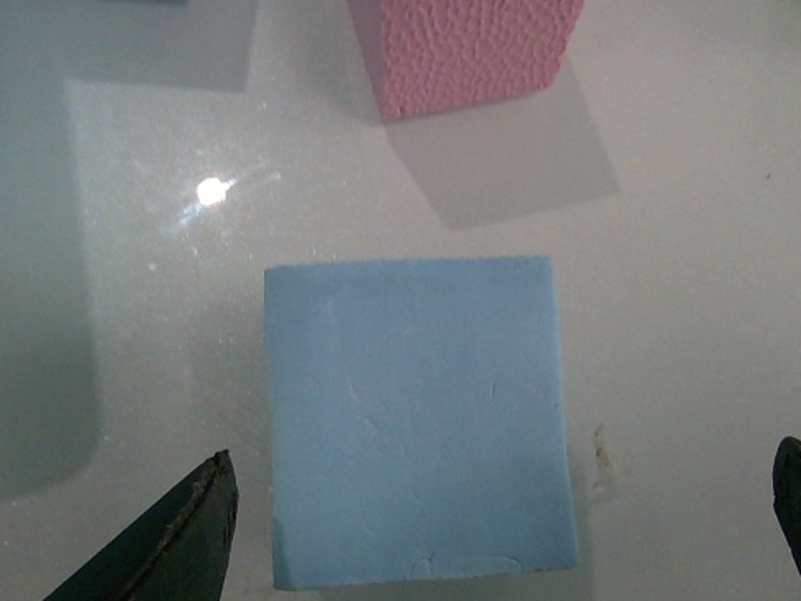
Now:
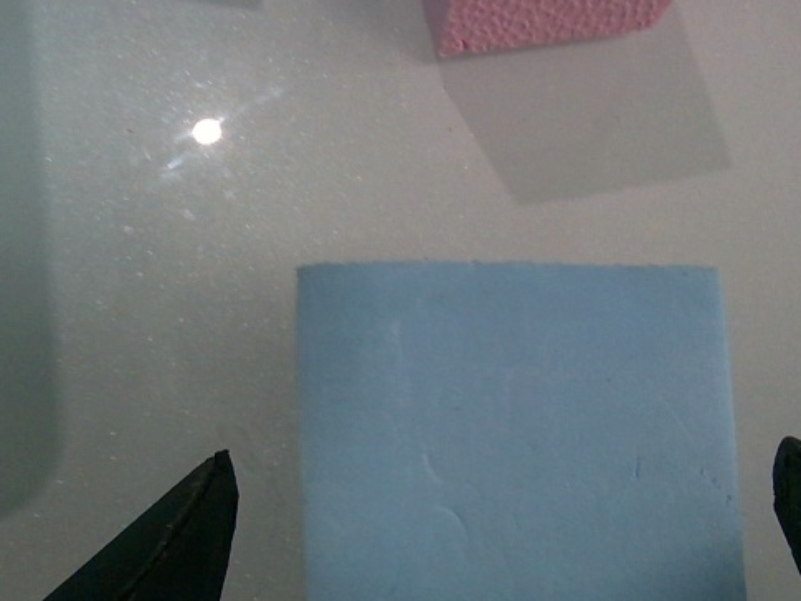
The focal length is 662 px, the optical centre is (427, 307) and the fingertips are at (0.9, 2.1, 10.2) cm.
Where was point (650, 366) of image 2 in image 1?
[502, 323]
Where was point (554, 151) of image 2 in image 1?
[477, 188]
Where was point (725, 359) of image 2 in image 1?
[555, 316]
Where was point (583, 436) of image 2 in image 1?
[457, 369]
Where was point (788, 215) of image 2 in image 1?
[664, 226]
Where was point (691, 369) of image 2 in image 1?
[530, 323]
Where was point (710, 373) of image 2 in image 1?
[544, 325]
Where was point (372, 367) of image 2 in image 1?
[314, 331]
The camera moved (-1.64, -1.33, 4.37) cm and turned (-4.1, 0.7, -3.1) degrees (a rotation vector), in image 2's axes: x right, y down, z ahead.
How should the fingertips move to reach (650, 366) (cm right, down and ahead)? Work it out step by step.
Match in image 1: (502, 323)
Lens distortion: small
With the camera's turn undone = (502, 323) rotated by (4.1, -0.7, 3.1) degrees = (494, 279)
Shift in x = 494 - 650 = -156 px
Pixels from centre = 494 - 427 = 67 px
Depth = (focal length · move right - pixels from centre · move ahead) / shift = (662 · (-1.64) - 67 · 4.37) / (-156) = (-1085.68 - 292.79) / (-156) = -1378.47 / (-156) = 8.8 cm
Right of the camera = (x - centre x) · depth / focal length = (650 - 427) · 8.8 / 662 = 3.0 cm
Down from the camera = (y - centre y) · depth / focal length = (366 - 307) · 8.8 / 662 = 0.8 cm
From the fingertips = (right, down, depth) - fingertips = (3.0, 0.8, 8.8) - (0.9, 2.1, 10.2) = (2.1, -1.3, -1.4) cm
Between the fingers? no
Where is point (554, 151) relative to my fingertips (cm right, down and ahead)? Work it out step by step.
Match in image 1: (477, 188)
Lens distortion: small
With the camera's turn undone = (477, 188) rotated by (4.1, -0.7, 3.1) degrees = (477, 141)
Shift in x = 477 - 554 = -77 px
Pixels from centre = 477 - 427 = 50 px
Depth = (focal length · move right - pixels from centre · move ahead) / shift = (662 · (-1.64) - 50 · 4.37) / (-77) = (-1085.68 - 218.5) / (-77) = -1304.18 / (-77) = 16.9 cm
Right of the camera = (x - centre x) · depth / focal length = (554 - 427) · 16.9 / 662 = 3.2 cm
Down from the camera = (y - centre y) · depth / focal length = (151 - 307) · 16.9 / 662 = -4.0 cm
From the fingertips = (right, down, depth) - fingertips = (3.2, -4.0, 16.9) - (0.9, 2.1, 10.2) = (2.3, -6.1, 6.7) cm
Between the fingers? no
